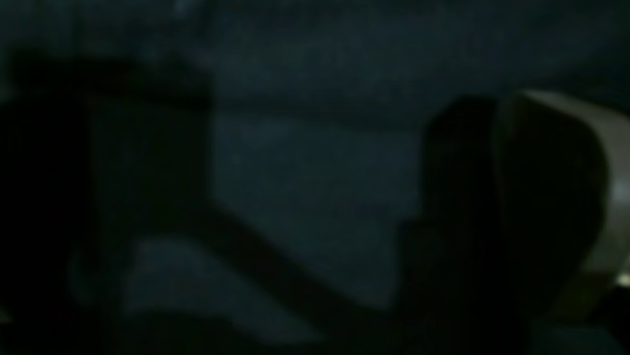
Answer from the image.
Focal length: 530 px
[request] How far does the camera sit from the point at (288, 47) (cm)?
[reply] Estimated at 10.4 cm.
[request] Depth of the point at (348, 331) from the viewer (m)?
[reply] Close to 0.112 m.
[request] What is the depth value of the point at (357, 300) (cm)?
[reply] The point at (357, 300) sits about 11.2 cm away.
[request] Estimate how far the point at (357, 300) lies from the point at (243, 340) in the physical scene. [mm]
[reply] Close to 25 mm.
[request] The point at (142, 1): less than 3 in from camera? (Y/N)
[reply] N
